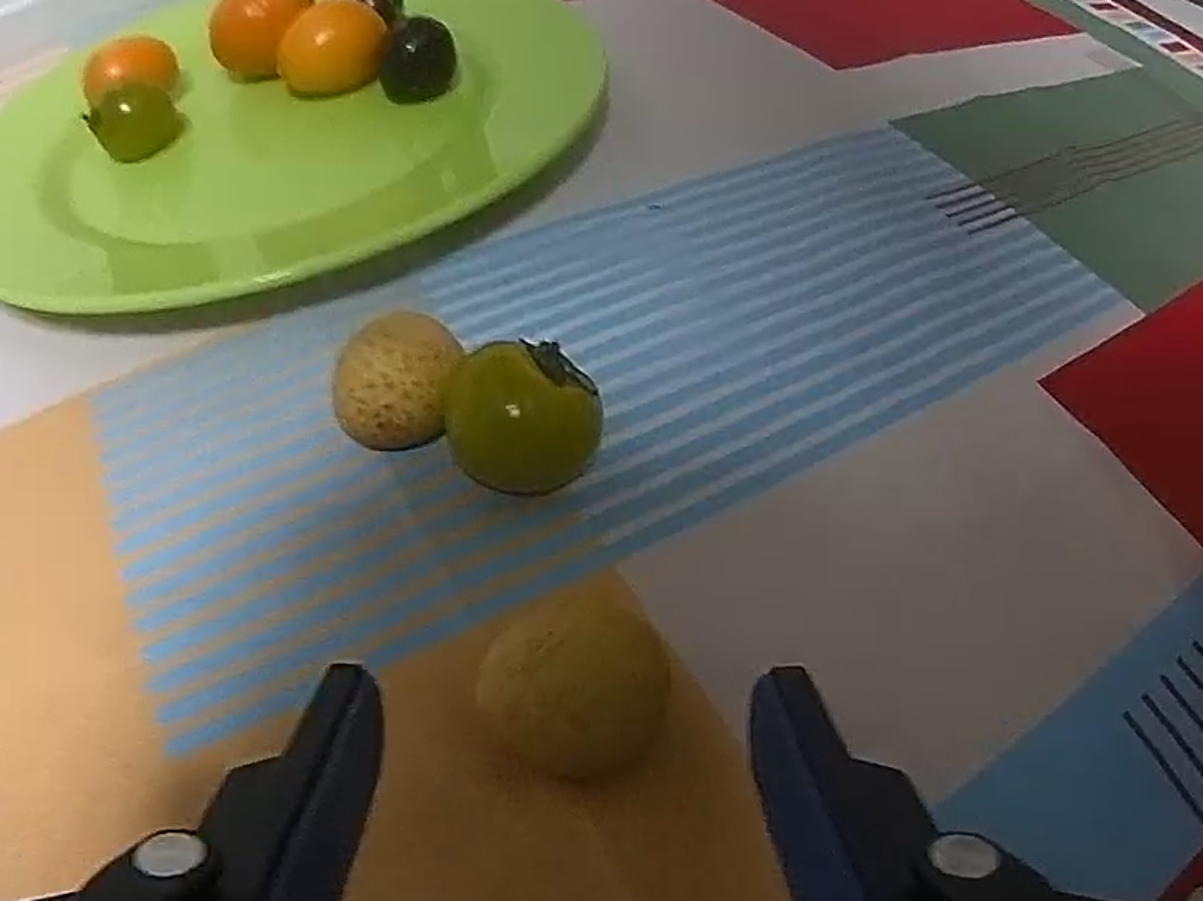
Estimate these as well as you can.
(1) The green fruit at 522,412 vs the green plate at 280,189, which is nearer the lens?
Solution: green fruit
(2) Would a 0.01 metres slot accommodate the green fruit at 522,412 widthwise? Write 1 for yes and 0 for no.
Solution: 0
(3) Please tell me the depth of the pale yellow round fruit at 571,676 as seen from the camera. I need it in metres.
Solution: 0.124
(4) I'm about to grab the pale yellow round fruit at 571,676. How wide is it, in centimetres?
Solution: 2.8
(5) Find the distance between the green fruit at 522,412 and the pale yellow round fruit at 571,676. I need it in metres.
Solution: 0.050
